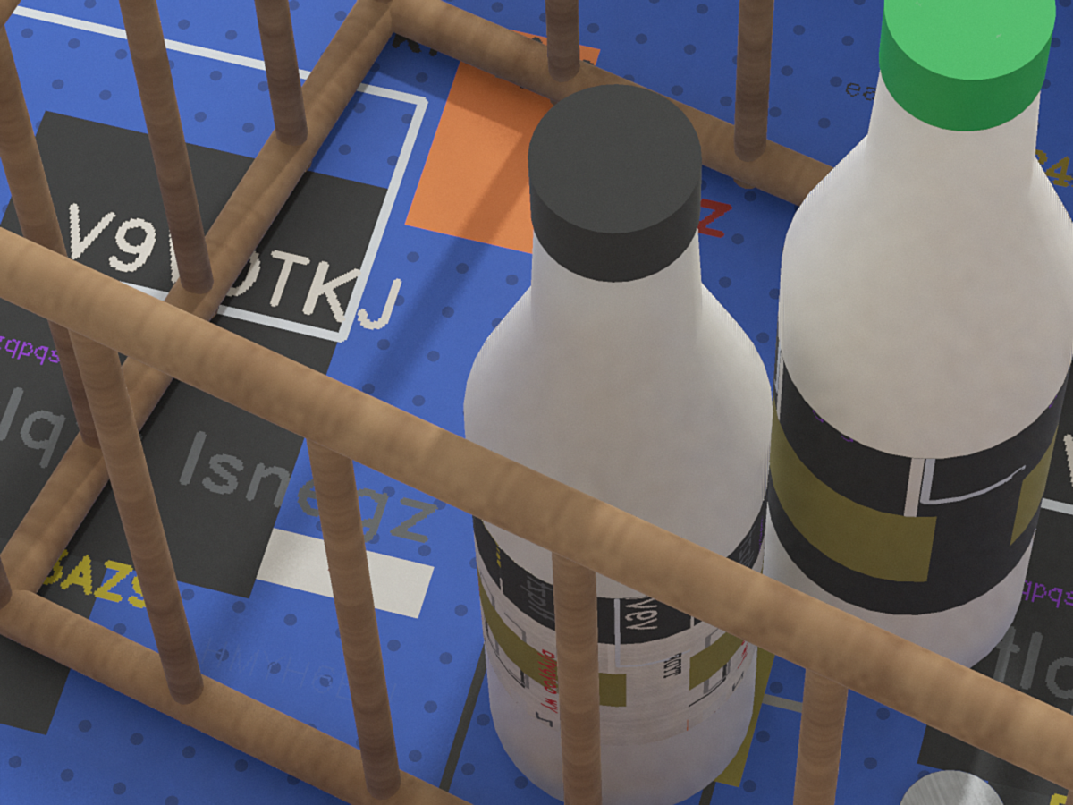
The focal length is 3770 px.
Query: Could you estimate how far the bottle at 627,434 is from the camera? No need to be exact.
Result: I'd estimate 70 cm.
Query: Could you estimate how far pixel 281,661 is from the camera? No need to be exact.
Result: I'd estimate 86 cm.
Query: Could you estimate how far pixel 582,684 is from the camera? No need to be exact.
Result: I'd estimate 71 cm.
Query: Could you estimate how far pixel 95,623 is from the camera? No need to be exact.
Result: I'd estimate 85 cm.
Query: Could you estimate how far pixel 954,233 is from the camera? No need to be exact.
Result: I'd estimate 70 cm.
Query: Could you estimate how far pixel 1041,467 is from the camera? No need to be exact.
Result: I'd estimate 78 cm.
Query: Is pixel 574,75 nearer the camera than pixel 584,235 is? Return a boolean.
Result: false
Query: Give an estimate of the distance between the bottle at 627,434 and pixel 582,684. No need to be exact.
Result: roughly 5 cm
